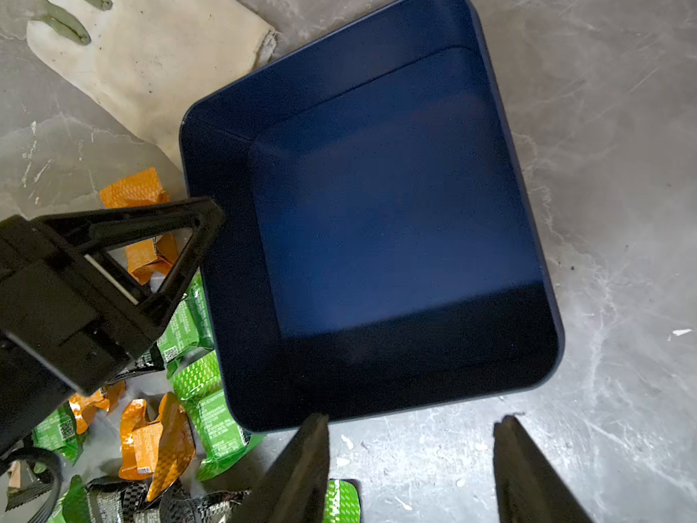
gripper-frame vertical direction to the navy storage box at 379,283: Down
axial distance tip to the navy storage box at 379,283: 132 millimeters
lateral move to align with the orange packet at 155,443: 193 millimeters to the left
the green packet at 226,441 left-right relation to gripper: Left
